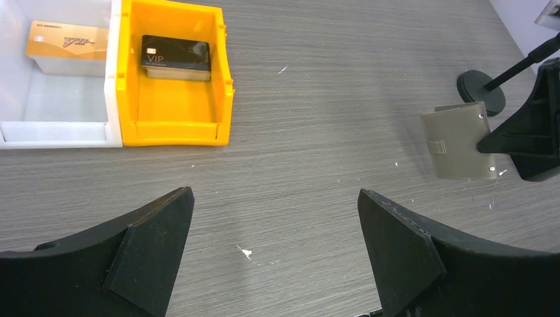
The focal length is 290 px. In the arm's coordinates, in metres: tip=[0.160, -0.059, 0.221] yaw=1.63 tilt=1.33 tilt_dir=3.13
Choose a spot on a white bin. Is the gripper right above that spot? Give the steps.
White bin: pixel (66, 99)
Where the gripper would land: (225, 250)
Error right in the image ≈ -0.210 m
Error up in the image ≈ 0.170 m
Image right, in the arm's axes = (cos(yaw), sin(yaw)) = (cos(1.63), sin(1.63)) = (-0.059, 0.998)
Image up, in the arm's axes = (-sin(yaw), cos(yaw)) = (-0.998, -0.059)
Move = error right · image right + error up · image up = -0.210 · (-0.059, 0.998) + 0.170 · (-0.998, -0.059) = (-0.157, -0.220) m
New position = tip + move = (0.160, -0.059) + (-0.157, -0.220) = (0.003, -0.279) m
Length of the move = √((-0.157)² + (-0.220)²) = 0.270 m
Lined up (within 0.02 m)? 0.270 ≥ 0.02, so no
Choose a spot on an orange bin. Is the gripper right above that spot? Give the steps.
Orange bin: pixel (175, 131)
Where the gripper would land: (225, 250)
Error right in the image ≈ -0.074 m
Error up in the image ≈ 0.125 m
Image right, in the arm's axes = (cos(yaw), sin(yaw)) = (cos(1.63), sin(1.63)) = (-0.059, 0.998)
Image up, in the arm's axes = (-sin(yaw), cos(yaw)) = (-0.998, -0.059)
Move = error right · image right + error up · image up = -0.074 · (-0.059, 0.998) + 0.125 · (-0.998, -0.059) = (-0.120, -0.081) m
New position = tip + move = (0.160, -0.059) + (-0.120, -0.081) = (0.040, -0.140) m
Length of the move = √((-0.120)² + (-0.081)²) = 0.145 m
Lined up (within 0.02 m)? 0.145 ≥ 0.02, so no
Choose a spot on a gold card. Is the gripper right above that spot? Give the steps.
Gold card: pixel (66, 41)
Where the gripper would land: (225, 250)
Error right in the image ≈ -0.217 m
Error up in the image ≈ 0.231 m
Image right, in the arm's axes = (cos(yaw), sin(yaw)) = (cos(1.63), sin(1.63)) = (-0.059, 0.998)
Image up, in the arm's axes = (-sin(yaw), cos(yaw)) = (-0.998, -0.059)
Move = error right · image right + error up · image up = -0.217 · (-0.059, 0.998) + 0.231 · (-0.998, -0.059) = (-0.218, -0.230) m
New position = tip + move = (0.160, -0.059) + (-0.218, -0.230) = (-0.058, -0.289) m
Length of the move = √((-0.218)² + (-0.230)²) = 0.317 m
Lined up (within 0.02 m)? 0.317 ≥ 0.02, so no
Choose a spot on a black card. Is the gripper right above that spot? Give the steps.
Black card: pixel (175, 55)
Where the gripper would land: (225, 250)
Error right in the image ≈ -0.092 m
Error up in the image ≈ 0.249 m
Image right, in the arm's axes = (cos(yaw), sin(yaw)) = (cos(1.63), sin(1.63)) = (-0.059, 0.998)
Image up, in the arm's axes = (-sin(yaw), cos(yaw)) = (-0.998, -0.059)
Move = error right · image right + error up · image up = -0.092 · (-0.059, 0.998) + 0.249 · (-0.998, -0.059) = (-0.243, -0.107) m
New position = tip + move = (0.160, -0.059) + (-0.243, -0.107) = (-0.083, -0.166) m
Length of the move = √((-0.243)² + (-0.107)²) = 0.266 m
Lined up (within 0.02 m)? 0.266 ≥ 0.02, so no
